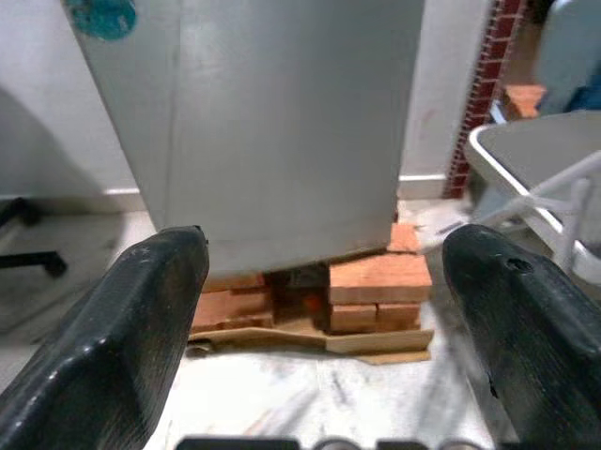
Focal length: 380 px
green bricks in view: N
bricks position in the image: [376, 285]
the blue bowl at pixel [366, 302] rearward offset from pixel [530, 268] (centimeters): not visible
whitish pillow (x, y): no whitish pillow visible
